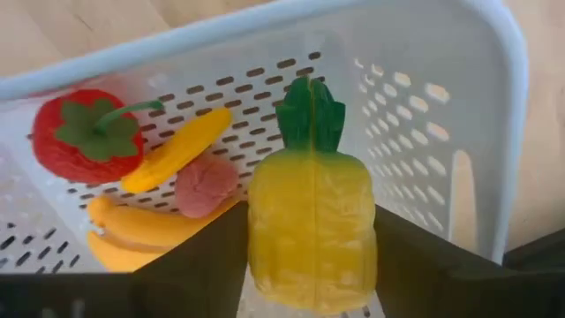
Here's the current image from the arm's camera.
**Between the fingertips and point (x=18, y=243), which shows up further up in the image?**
the fingertips

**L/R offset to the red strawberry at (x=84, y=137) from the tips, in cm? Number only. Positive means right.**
-8.6

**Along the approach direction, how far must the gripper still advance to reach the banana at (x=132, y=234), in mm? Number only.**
25

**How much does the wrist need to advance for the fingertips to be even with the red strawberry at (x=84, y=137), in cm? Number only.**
1.0

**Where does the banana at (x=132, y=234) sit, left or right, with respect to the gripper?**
left

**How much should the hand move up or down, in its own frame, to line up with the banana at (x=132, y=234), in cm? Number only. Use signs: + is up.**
-2.9

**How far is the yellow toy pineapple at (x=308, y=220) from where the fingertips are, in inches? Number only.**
1.0

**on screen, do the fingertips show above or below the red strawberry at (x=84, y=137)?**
below

